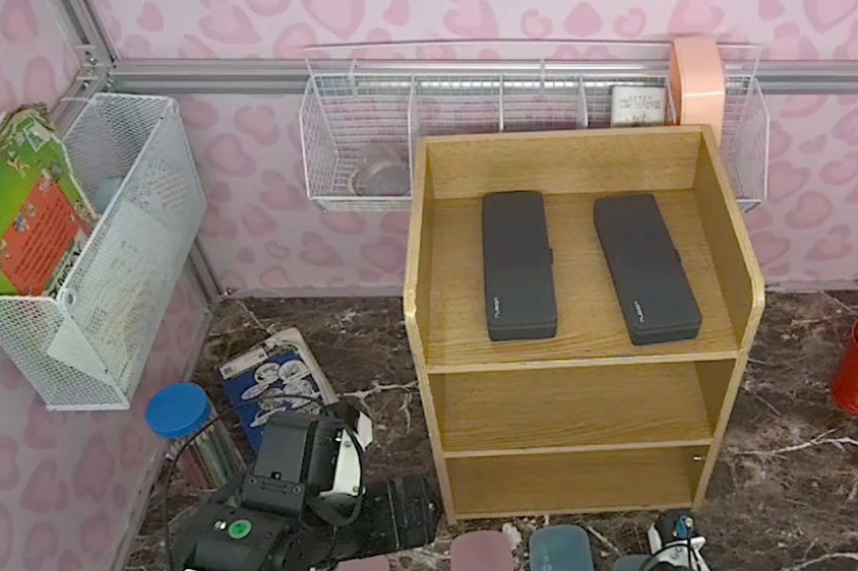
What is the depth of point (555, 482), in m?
0.988
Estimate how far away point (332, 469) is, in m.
0.626
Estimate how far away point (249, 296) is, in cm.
126.9
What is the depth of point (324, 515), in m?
0.637
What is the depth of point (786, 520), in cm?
97.4
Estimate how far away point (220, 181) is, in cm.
112.1
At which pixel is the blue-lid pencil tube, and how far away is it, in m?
(202, 453), 0.875 m
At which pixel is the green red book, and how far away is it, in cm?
(16, 217), 73.4 cm
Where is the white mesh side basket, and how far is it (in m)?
(85, 343), 0.736 m
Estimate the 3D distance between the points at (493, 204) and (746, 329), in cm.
31.6
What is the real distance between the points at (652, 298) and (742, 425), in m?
0.403
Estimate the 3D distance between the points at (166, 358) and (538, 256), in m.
0.684
